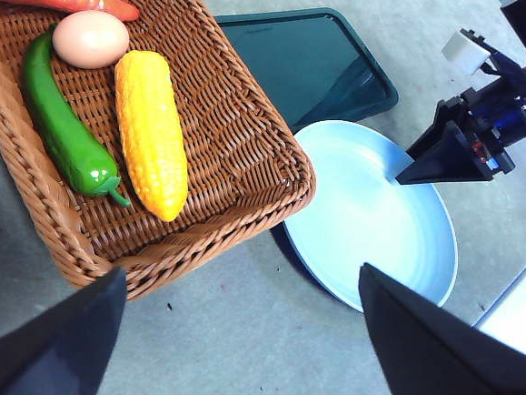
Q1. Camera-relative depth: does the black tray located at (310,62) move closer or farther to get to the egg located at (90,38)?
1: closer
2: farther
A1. 1

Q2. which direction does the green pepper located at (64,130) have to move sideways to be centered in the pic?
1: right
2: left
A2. 1

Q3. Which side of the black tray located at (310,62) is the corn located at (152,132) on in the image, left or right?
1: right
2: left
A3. 2

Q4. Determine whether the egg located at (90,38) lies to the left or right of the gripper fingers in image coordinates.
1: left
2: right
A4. 1

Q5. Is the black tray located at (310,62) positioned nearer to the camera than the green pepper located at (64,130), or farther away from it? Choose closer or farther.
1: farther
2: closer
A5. 1

